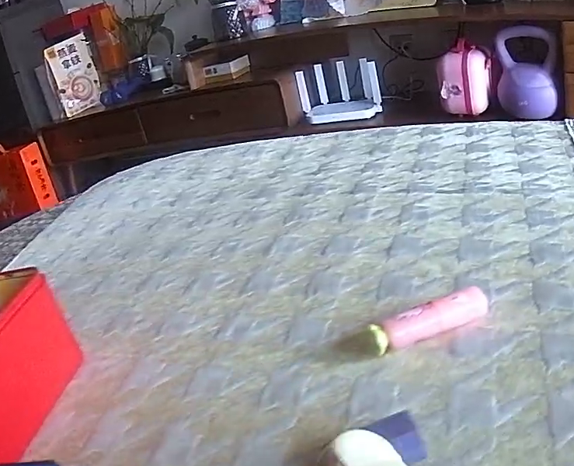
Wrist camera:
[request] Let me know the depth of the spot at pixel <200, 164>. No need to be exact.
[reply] About 58 centimeters.
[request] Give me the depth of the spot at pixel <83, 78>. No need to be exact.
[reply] Its depth is about 225 centimeters.
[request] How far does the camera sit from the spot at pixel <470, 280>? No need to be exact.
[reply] Around 31 centimeters.
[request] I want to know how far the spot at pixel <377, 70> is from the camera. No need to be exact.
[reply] Depth: 189 centimeters.
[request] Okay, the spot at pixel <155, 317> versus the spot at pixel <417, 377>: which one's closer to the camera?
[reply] Going with the spot at pixel <417, 377>.
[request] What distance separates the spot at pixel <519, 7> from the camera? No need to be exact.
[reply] The depth is 150 centimeters.
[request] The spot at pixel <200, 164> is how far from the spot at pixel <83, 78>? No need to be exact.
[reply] I get 193 centimeters.
